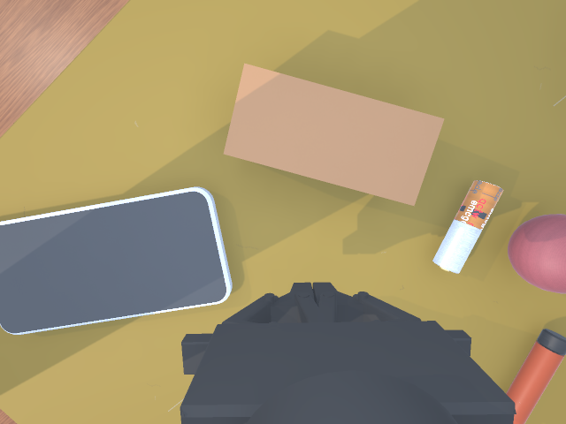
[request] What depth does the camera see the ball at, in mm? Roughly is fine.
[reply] 140
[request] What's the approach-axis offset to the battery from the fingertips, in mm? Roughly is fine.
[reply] 10
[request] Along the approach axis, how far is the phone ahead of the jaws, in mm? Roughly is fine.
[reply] 18
